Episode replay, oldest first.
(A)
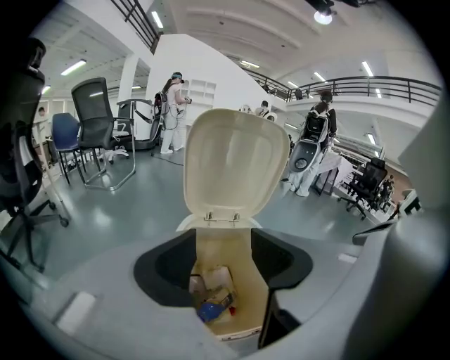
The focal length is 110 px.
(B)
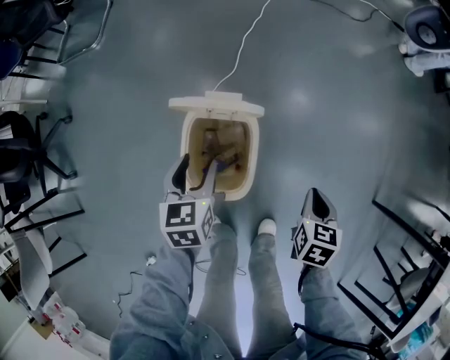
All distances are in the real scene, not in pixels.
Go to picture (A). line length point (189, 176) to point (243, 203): 0.5 feet
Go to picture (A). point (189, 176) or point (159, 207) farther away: Point (159, 207)
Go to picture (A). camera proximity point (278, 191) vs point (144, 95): Point (278, 191)
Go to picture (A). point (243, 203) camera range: 0.8 feet
